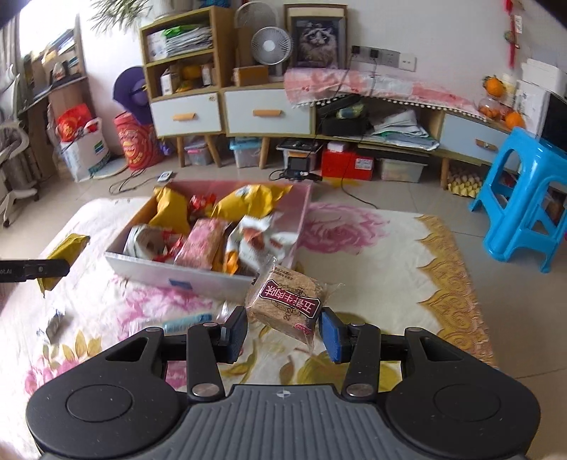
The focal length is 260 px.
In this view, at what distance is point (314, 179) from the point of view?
1048mm

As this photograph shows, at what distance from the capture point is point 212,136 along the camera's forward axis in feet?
3.75

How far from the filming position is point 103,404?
41mm

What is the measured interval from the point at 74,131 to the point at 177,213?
1.53 metres

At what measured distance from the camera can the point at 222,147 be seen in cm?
122.1

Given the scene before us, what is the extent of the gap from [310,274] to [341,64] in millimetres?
1134

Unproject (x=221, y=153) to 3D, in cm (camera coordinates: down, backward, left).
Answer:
(-49.1, -124.6, 32.3)

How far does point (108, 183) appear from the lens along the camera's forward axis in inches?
49.59

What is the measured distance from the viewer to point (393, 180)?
111.6 cm

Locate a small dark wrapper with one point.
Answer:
(54, 323)

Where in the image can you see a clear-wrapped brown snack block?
[287, 297]

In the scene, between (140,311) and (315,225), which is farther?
(315,225)

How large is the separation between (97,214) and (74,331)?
28.2cm

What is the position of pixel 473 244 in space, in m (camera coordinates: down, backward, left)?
(-0.023, -0.818, -0.719)

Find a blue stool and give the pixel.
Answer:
(525,197)

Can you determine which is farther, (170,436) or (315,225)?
(315,225)

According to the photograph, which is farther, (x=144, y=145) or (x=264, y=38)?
(x=144, y=145)

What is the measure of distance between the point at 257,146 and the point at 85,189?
114.0 cm

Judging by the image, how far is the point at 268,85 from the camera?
2.994ft

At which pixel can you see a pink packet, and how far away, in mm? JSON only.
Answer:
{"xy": [204, 240], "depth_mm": 310}

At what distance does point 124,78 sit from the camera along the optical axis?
0.94 meters
